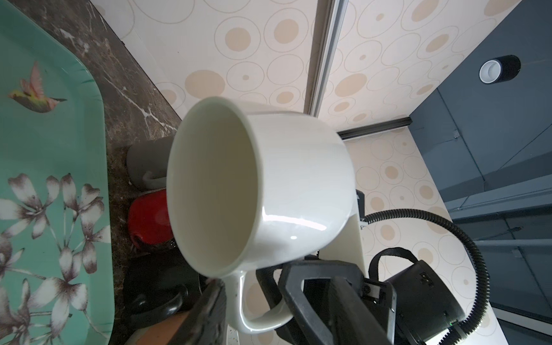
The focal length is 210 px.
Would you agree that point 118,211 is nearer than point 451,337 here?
No

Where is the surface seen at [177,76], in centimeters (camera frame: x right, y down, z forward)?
(-24.7, -22.5, 53.3)

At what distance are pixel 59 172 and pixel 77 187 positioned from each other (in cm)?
2.3

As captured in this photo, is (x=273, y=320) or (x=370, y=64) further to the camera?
(x=370, y=64)

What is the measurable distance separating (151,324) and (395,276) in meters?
0.271

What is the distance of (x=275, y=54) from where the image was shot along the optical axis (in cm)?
53.7

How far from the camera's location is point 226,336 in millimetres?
388

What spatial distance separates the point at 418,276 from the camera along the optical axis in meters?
0.222

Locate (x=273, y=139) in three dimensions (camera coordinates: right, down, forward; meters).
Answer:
(-0.001, -0.013, 0.091)

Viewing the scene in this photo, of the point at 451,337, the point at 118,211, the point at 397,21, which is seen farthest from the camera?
the point at 397,21

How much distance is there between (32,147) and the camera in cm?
19.5

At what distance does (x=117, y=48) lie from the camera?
36.3 centimetres

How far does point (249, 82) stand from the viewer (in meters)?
0.607

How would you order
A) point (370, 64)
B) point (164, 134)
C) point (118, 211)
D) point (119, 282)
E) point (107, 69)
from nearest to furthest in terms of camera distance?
1. point (119, 282)
2. point (118, 211)
3. point (107, 69)
4. point (164, 134)
5. point (370, 64)

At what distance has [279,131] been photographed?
0.097 m

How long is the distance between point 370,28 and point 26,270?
2.248 ft

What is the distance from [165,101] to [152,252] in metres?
0.365

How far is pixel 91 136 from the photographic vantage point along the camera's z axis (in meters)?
0.259

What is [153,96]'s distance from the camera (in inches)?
18.19

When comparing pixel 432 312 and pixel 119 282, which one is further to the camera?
pixel 119 282

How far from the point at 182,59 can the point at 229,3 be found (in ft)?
0.539

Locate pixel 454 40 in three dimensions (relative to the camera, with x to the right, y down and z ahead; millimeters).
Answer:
(522, -360, 615)
